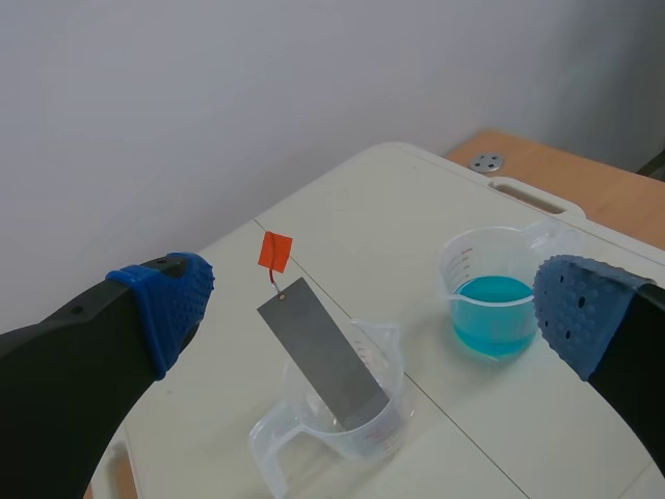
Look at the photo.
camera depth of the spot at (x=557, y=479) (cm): 28.7
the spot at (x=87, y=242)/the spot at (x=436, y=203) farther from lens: spot at (x=87, y=242)
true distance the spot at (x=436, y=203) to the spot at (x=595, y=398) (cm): 29.7
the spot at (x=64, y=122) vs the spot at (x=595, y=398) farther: spot at (x=64, y=122)
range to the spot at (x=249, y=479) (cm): 34.5
